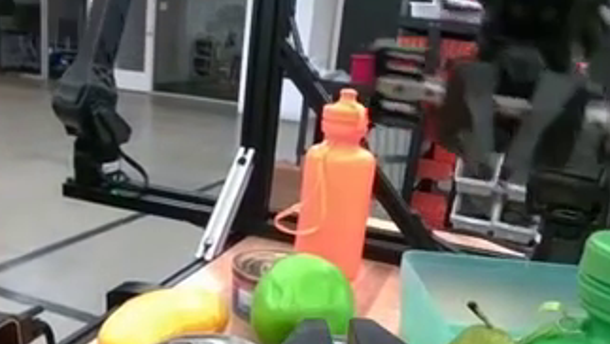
**Question:** Which is at less depth: the spot at pixel (19, 256) or the spot at pixel (363, 182)?
[A] the spot at pixel (19, 256) [B] the spot at pixel (363, 182)
**Answer:** B

**Question:** Of the spot at pixel (484, 201) and the spot at pixel (23, 216), which one is farther from the camera?
[A] the spot at pixel (23, 216) [B] the spot at pixel (484, 201)
**Answer:** A

**Question:** the spot at pixel (397, 314) vs the spot at pixel (403, 178), which is further away
[A] the spot at pixel (397, 314) [B] the spot at pixel (403, 178)
**Answer:** B

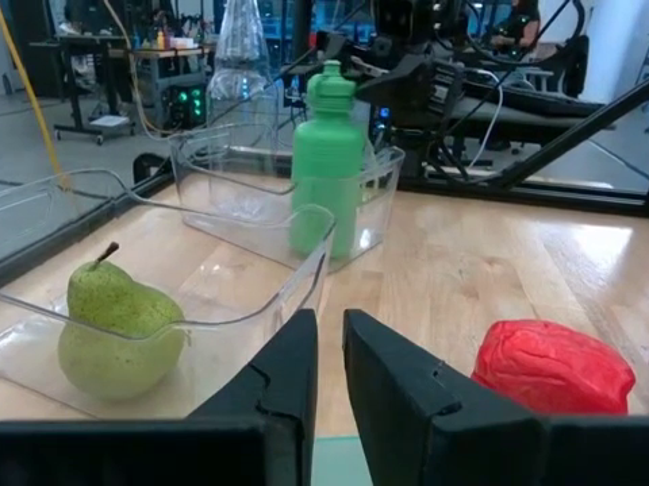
**Question:** Which is at less depth: the spot at pixel (550, 382) or the spot at pixel (257, 155)?
[A] the spot at pixel (257, 155) [B] the spot at pixel (550, 382)
**Answer:** B

**Question:** Of the spot at pixel (473, 378) and the spot at pixel (139, 249), which one is farther from the camera?
[A] the spot at pixel (139, 249) [B] the spot at pixel (473, 378)
**Answer:** A

**Question:** the spot at pixel (429, 110) vs the spot at pixel (112, 145), which is further away
[A] the spot at pixel (429, 110) [B] the spot at pixel (112, 145)
**Answer:** B

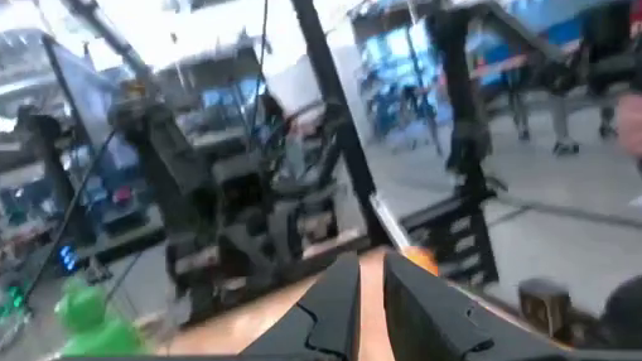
**Question:** Which is at less depth: the spot at pixel (305, 266) or the spot at pixel (601, 244)?
[A] the spot at pixel (601, 244) [B] the spot at pixel (305, 266)
**Answer:** B

**Question:** Of the spot at pixel (71, 59) and the spot at pixel (194, 3), which one is farther from the camera?
[A] the spot at pixel (71, 59) [B] the spot at pixel (194, 3)
**Answer:** B

**Question:** the spot at pixel (474, 216) vs the spot at pixel (197, 37), which is further away
[A] the spot at pixel (197, 37) [B] the spot at pixel (474, 216)
**Answer:** A

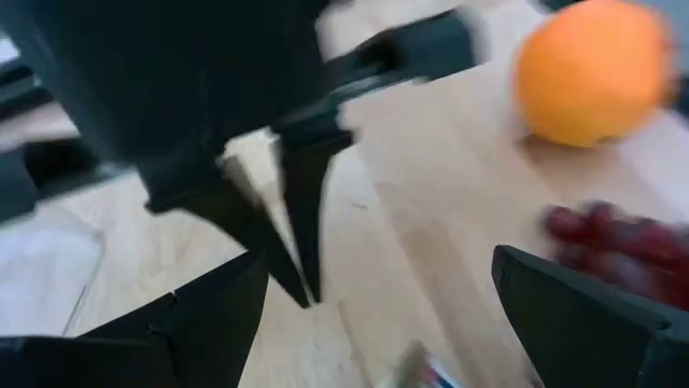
**Question:** Which is at less depth: the spot at pixel (493, 125) or the spot at pixel (176, 368)?
[A] the spot at pixel (493, 125) [B] the spot at pixel (176, 368)
**Answer:** B

**Question:** Of the spot at pixel (86, 294) and the spot at pixel (199, 63), which one is farther from the camera?
[A] the spot at pixel (86, 294) [B] the spot at pixel (199, 63)
**Answer:** A

**Question:** the spot at pixel (404, 350) vs the spot at pixel (408, 126), which is further away
[A] the spot at pixel (408, 126) [B] the spot at pixel (404, 350)
**Answer:** A

